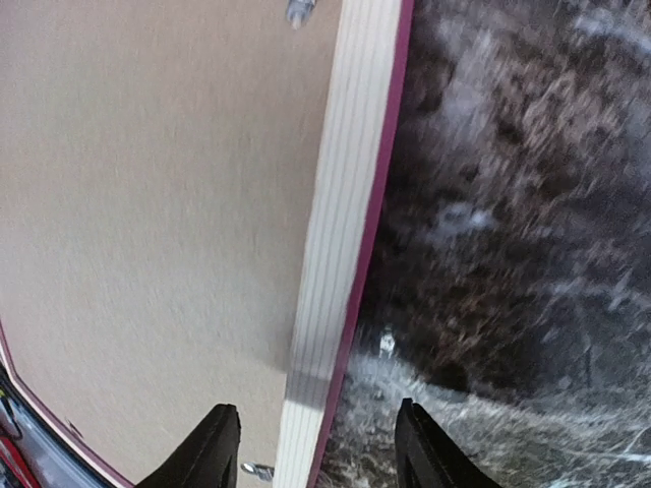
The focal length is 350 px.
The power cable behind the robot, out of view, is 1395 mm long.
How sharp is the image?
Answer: Somewhat soft and grainy
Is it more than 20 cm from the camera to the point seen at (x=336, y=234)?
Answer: nope
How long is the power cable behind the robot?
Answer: The power cable is 1395 mm long.
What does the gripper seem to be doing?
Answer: It seems to be lined up over the pale strip with its fingers open, but the exact task isn't clear.
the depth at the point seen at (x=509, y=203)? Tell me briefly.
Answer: Approximately 8.6 cm.
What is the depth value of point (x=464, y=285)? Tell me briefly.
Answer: About 9.6 cm from the camera.
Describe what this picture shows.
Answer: Two black gripper fingers reach in from the bottom near a pale ribbed strip with a maroon edge, which runs between a flat beige surface and a dark marbled one.
